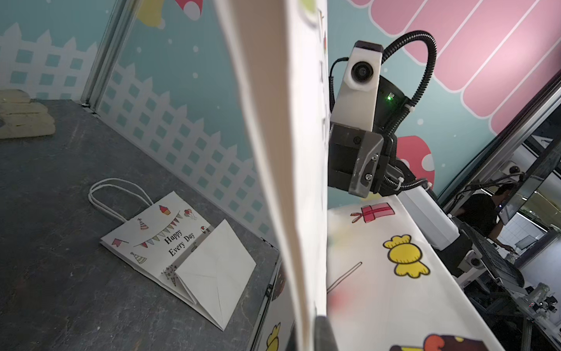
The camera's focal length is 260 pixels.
depth to the surface at (444,274):
13.5 centimeters.
direct distance the folded bag near (172,251)–the surface at (539,44):
94.9 centimeters.
measured depth of the folded bag near (172,251):
55.3 centimeters.
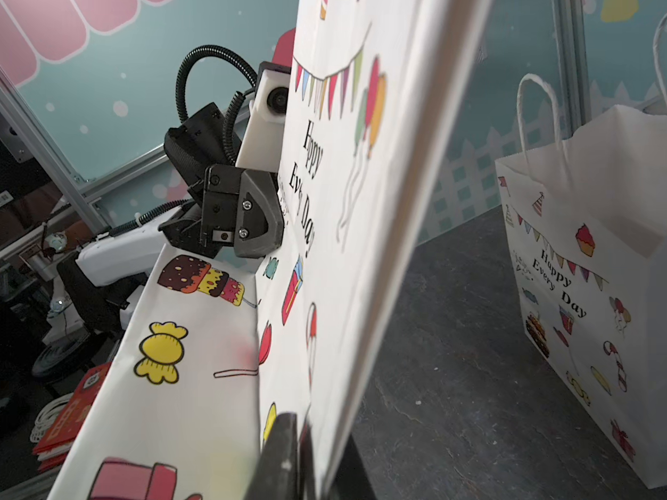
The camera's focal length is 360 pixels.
depth to the surface at (456,296):
67.2 centimeters.
direct distance the surface at (569,89)–the surface at (524,400):
63.8 centimeters.
measured depth of the surface at (193,364):
18.1 centimeters.
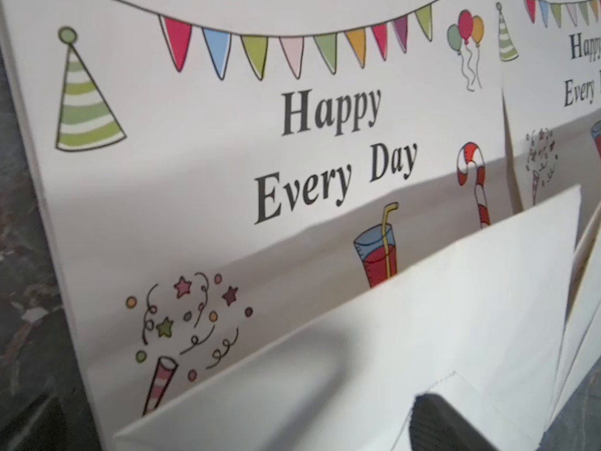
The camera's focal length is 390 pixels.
depth to the surface at (299,127):
13.1 centimeters.
direct distance the surface at (56,177)–the surface at (299,127):
7.6 centimeters.
measured depth of the surface at (402,13):
16.1 centimeters.
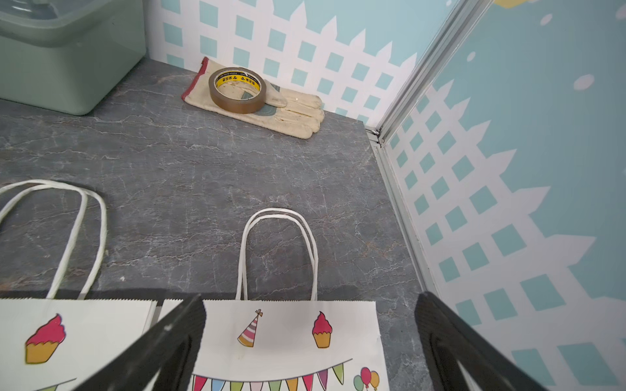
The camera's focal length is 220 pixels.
depth to the handles near (277,250):
26.7 centimeters.
direct distance the surface at (345,79)–the surface at (373,74):
6.3 centimeters.
measured depth of the surface at (237,123):
38.0 centimeters.
